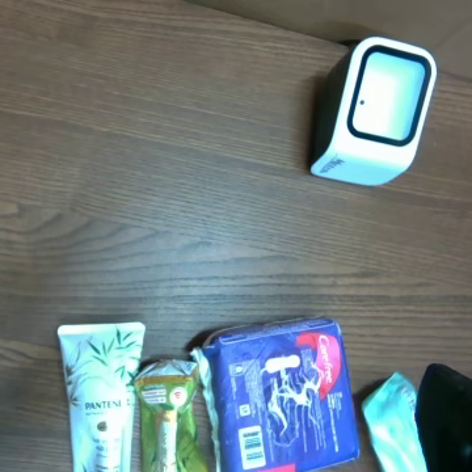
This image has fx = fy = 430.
Input: Which side of the fingers is the Pantene tube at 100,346 on, and how far over?
Output: 7.5cm to the left.
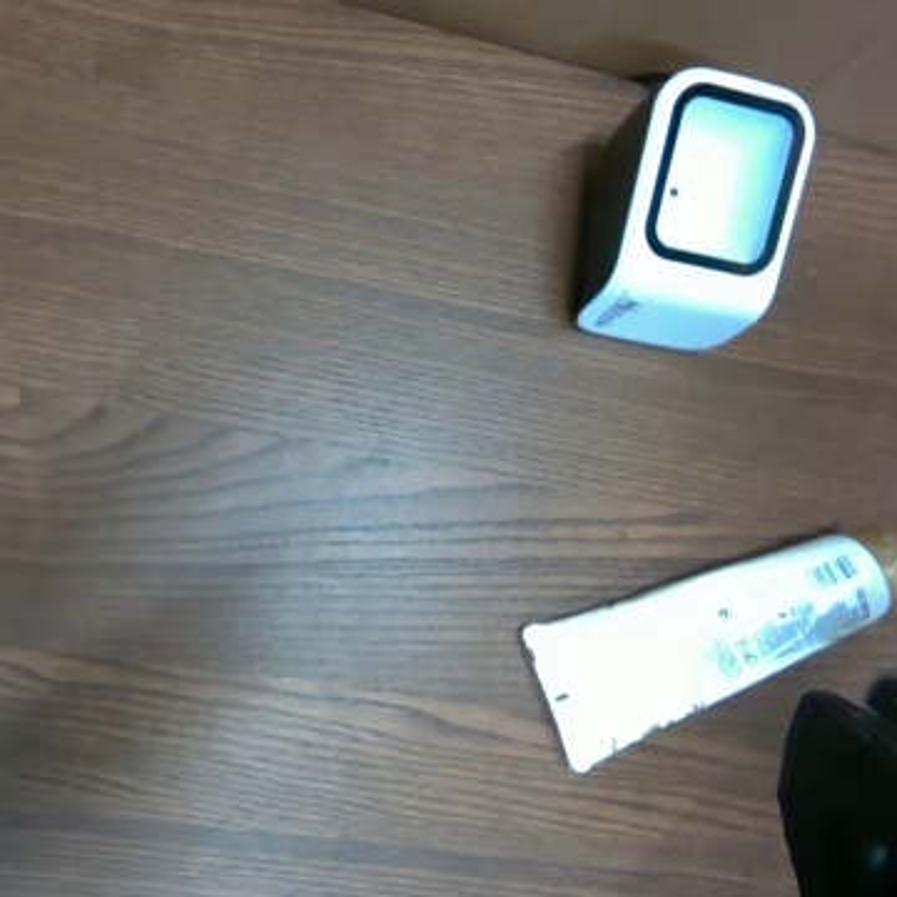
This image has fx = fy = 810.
Input: Which side of the fingers is the white Pantene tube at 646,659 on, and how far over?
Output: 16.1cm to the right.
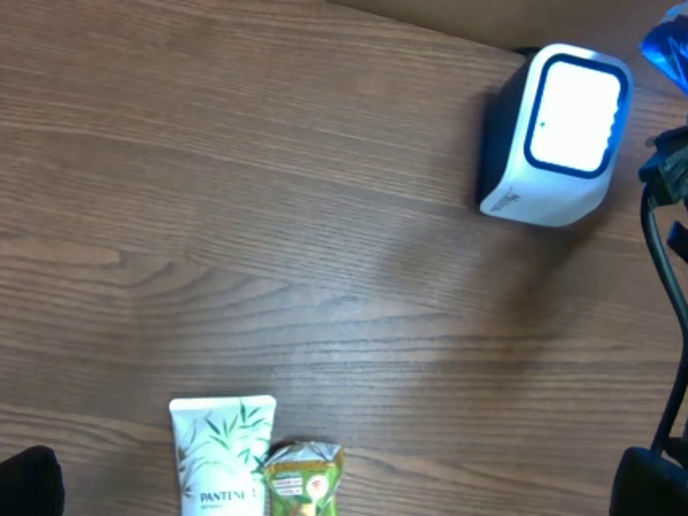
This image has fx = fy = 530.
Input: Which side of the fingers is the Pantene tube at 223,426 on, and how far over?
Output: 7.6cm to the left.
